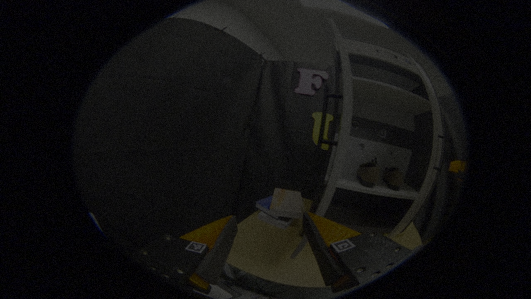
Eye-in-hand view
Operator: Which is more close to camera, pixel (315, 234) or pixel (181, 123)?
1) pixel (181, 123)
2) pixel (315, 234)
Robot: 2
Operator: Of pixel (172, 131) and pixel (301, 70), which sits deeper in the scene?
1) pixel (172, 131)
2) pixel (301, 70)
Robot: 2
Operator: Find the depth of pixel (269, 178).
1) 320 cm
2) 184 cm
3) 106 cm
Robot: 3
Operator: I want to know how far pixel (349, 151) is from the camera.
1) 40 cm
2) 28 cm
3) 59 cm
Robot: 3
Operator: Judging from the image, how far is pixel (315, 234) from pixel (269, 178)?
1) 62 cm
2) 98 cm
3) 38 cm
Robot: 2
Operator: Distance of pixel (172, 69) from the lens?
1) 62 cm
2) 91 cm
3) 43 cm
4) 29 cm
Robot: 3
